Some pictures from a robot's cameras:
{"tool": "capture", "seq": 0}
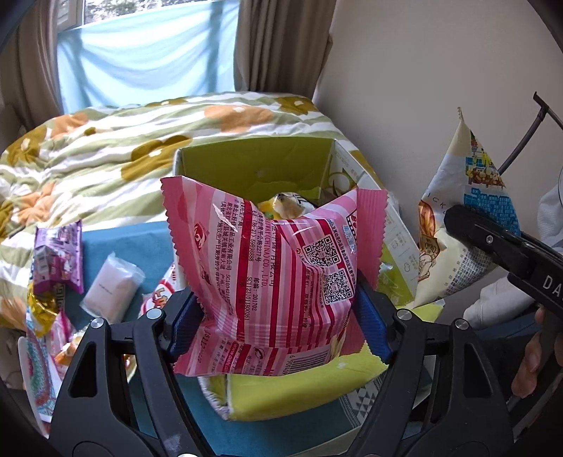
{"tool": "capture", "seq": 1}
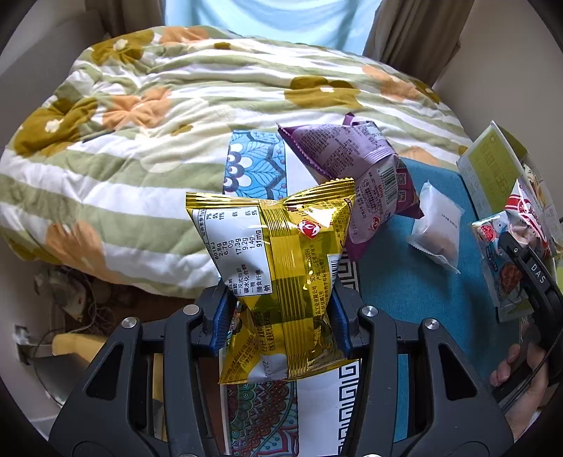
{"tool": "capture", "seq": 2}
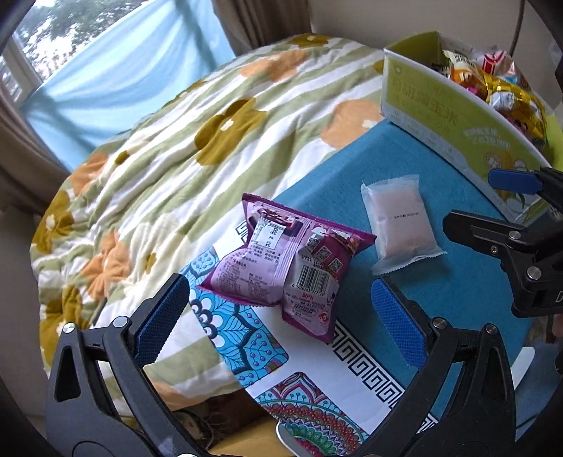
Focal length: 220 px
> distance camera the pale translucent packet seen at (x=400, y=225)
192 mm
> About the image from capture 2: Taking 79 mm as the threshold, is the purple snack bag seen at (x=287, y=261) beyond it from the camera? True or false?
true
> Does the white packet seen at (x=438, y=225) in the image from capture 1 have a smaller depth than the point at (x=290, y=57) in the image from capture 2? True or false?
true
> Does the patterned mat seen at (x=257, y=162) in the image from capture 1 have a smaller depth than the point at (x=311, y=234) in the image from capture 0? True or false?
false
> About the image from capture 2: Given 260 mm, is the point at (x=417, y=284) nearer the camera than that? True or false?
true
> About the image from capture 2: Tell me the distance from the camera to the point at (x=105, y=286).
478 mm
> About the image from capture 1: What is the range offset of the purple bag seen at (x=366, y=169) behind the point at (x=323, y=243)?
63 mm
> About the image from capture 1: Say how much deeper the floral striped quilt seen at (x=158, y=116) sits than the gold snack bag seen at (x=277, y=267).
419 mm
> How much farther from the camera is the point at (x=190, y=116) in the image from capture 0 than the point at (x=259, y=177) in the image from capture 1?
568 mm
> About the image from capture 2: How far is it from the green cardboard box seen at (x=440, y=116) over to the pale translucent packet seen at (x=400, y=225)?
160 mm
